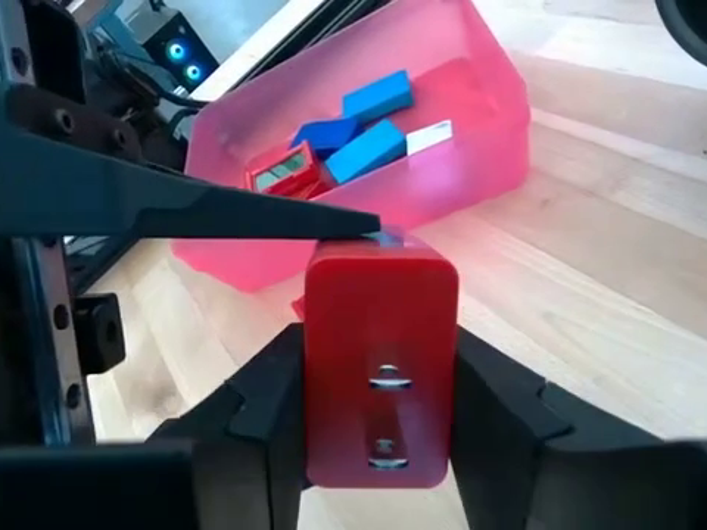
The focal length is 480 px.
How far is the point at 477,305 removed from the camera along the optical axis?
286mm

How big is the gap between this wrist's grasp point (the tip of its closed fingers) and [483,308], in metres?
0.189

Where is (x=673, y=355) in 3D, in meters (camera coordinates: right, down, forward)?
(0.149, 0.042, 0.229)

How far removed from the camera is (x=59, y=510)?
1.38 inches

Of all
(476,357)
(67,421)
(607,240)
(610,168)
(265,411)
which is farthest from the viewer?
(610,168)

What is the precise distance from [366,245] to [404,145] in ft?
0.920

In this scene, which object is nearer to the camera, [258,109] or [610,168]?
[610,168]

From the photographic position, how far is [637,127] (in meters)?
0.306

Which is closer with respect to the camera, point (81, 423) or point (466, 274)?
point (81, 423)

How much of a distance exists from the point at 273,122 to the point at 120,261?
0.216 meters

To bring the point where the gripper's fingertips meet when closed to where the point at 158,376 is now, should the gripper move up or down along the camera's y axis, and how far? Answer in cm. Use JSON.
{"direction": "down", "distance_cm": 7.0}

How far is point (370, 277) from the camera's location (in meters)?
0.084

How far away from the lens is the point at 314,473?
92 millimetres

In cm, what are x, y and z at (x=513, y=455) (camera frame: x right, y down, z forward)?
(2.2, 2.7, 6.7)

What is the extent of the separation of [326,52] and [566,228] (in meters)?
0.289

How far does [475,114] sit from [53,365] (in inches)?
13.67

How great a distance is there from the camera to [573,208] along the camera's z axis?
29.4cm

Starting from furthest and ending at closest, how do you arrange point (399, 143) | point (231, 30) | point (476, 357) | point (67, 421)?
point (231, 30) > point (399, 143) > point (67, 421) > point (476, 357)

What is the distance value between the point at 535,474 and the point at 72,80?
145 mm

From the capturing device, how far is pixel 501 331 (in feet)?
0.890

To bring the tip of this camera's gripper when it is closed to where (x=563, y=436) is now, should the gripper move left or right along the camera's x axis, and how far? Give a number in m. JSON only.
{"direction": "right", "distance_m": 0.020}

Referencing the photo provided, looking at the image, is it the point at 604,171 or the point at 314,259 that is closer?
the point at 314,259

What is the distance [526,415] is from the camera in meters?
0.065

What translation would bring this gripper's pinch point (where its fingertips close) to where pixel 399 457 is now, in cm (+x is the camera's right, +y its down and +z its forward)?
(0.3, 1.8, -1.8)

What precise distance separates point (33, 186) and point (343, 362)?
0.265ft

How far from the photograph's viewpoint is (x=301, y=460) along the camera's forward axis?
0.285 feet

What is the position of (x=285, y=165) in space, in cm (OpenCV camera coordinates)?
(-5.7, -8.2, 39.3)
